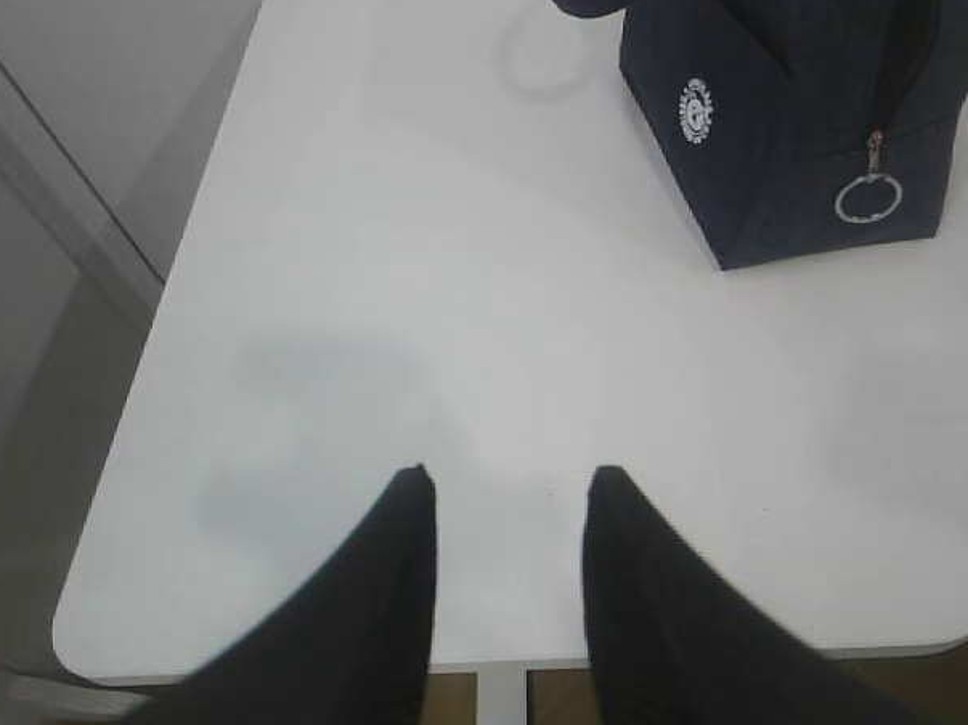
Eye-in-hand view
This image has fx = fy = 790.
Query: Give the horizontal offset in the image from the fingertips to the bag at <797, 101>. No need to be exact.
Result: 13 centimeters to the right.
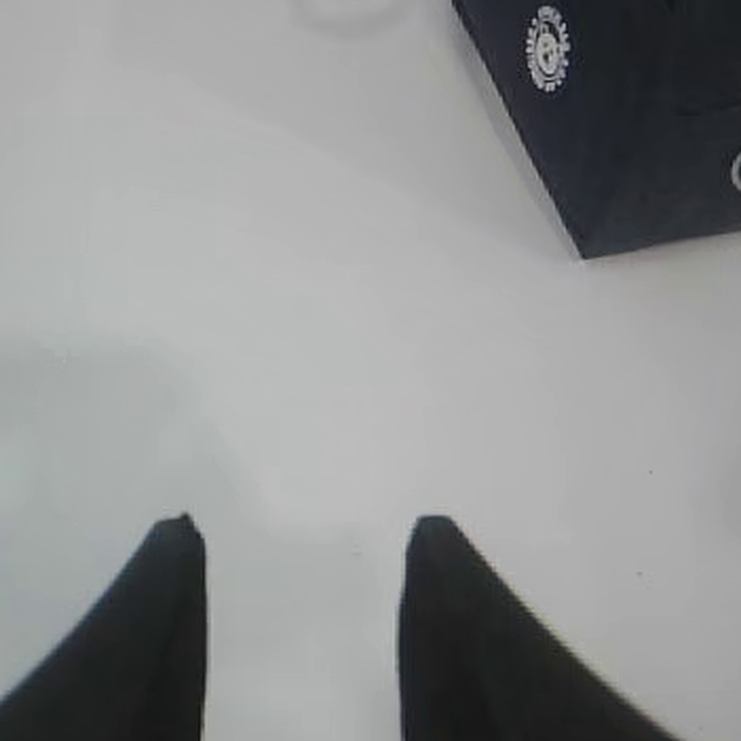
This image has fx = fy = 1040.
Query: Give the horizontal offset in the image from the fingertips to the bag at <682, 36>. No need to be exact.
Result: 13 centimeters to the right.
